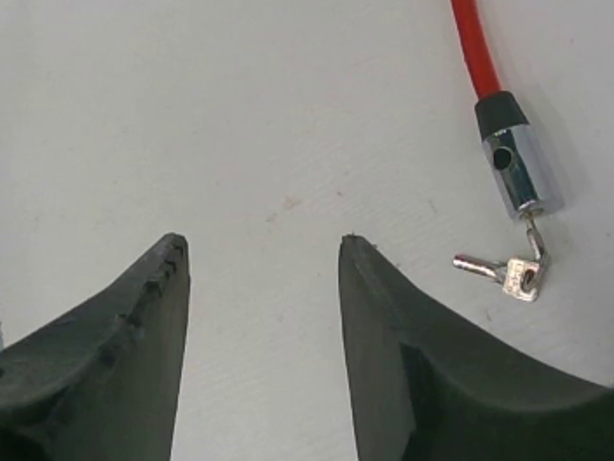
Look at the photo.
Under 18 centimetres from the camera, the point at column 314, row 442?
nope
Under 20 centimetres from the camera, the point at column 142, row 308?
yep
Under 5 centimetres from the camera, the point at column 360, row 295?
nope
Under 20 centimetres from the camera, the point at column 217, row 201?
nope
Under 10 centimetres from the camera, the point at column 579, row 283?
nope
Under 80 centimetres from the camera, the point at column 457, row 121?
yep
